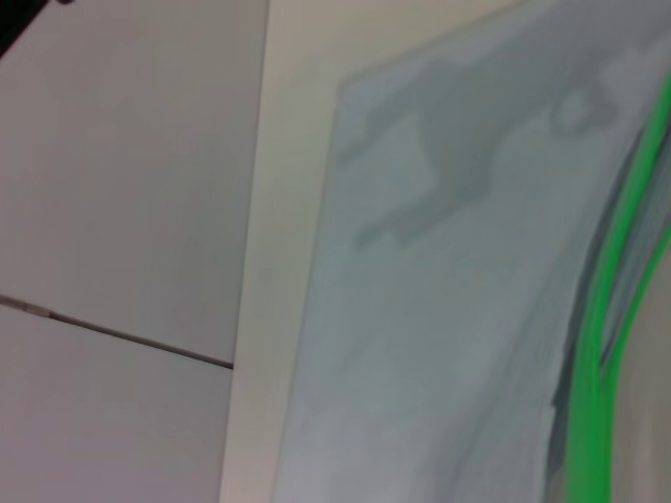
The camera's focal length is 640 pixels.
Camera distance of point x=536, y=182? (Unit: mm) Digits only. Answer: 292
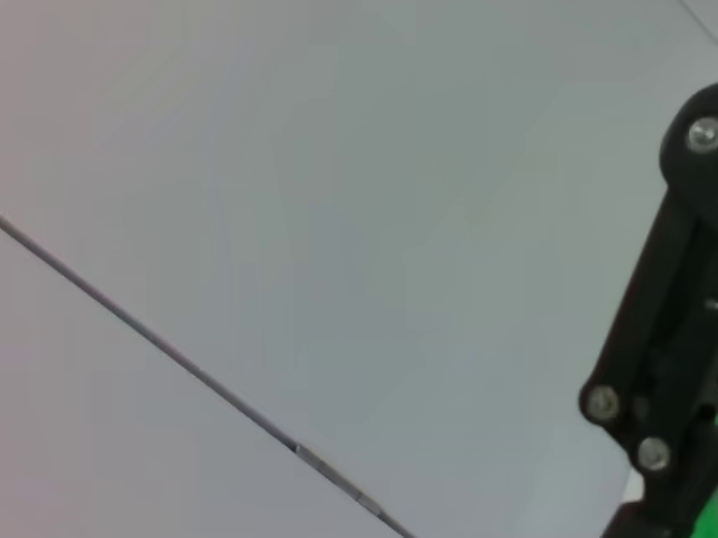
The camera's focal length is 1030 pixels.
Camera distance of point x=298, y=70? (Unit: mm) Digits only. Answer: 443
